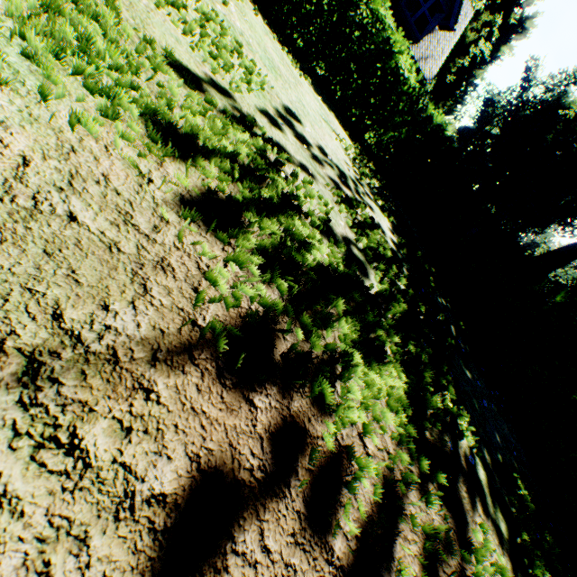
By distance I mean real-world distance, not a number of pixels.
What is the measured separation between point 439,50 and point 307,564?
22.9 metres

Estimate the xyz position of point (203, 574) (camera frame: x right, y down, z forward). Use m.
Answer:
(-0.28, 0.95, 0.96)

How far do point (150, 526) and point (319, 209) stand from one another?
2897mm

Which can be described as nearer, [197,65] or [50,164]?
[50,164]

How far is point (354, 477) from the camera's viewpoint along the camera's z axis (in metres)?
1.71

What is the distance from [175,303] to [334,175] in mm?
3916

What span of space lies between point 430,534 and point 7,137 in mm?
3129

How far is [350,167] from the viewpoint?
19.7ft

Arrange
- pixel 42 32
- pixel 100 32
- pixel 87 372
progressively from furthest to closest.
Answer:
pixel 100 32 > pixel 42 32 > pixel 87 372

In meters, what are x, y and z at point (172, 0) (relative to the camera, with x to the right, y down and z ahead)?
(-1.32, -3.29, 3.30)

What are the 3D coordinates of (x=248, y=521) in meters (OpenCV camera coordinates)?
(-0.16, 0.93, 1.15)

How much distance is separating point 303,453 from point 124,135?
201 centimetres

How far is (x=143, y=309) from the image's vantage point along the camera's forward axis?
4.10ft

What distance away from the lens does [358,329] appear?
2428mm

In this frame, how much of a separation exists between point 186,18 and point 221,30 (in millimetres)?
928

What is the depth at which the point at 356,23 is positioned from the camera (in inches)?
309

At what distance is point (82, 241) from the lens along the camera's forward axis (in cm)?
119

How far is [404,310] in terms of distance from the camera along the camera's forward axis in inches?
144

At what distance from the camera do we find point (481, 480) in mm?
2992

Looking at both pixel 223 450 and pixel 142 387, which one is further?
pixel 223 450

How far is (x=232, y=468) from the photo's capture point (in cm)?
121

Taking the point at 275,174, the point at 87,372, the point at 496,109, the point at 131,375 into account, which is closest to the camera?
the point at 87,372

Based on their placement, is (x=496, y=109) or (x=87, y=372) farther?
(x=496, y=109)
